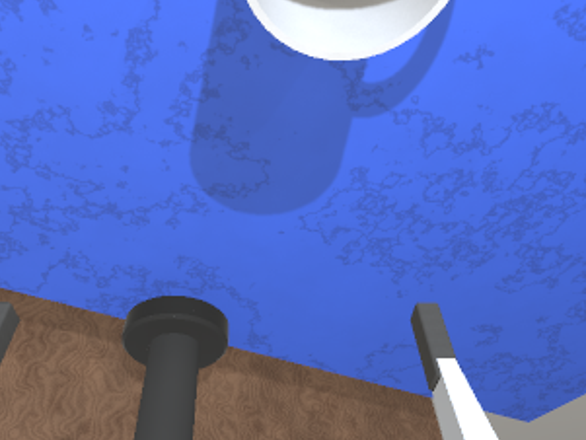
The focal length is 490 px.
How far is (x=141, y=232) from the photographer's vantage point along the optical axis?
0.34m

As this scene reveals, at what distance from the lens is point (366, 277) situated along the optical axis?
1.307 feet

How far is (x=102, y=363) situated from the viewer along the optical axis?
0.54 meters

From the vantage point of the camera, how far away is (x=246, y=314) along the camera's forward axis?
1.391ft

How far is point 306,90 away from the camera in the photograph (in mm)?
273

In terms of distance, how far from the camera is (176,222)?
1.117 ft

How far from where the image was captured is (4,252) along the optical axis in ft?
1.15

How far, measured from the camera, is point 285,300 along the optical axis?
0.41 m
